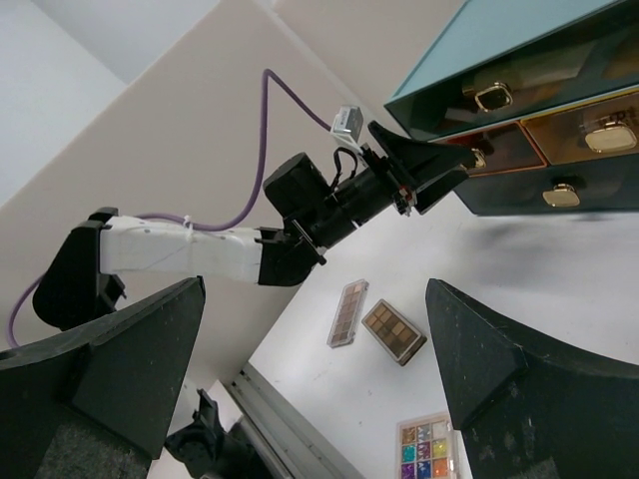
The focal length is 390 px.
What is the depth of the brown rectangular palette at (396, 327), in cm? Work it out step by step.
Physical size: about 5.3 cm
Edges: (380, 344), (406, 318)
Apparent size = sqrt((406 - 380)^2 + (344 - 318)^2) = 37 px
Depth = focal length * physical size / apparent size = 390 * 5.3 / 37 = 55.9 cm
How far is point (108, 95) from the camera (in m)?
1.944
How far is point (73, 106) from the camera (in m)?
1.864
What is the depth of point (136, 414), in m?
0.098
